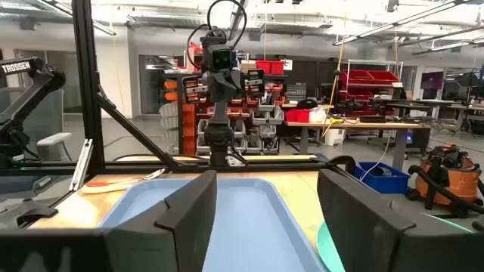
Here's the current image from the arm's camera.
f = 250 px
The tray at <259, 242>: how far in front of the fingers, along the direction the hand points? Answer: 228 millimetres
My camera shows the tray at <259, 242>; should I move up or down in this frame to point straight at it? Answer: down
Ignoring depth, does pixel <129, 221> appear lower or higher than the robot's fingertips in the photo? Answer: lower
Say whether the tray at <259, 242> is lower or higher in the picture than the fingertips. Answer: lower
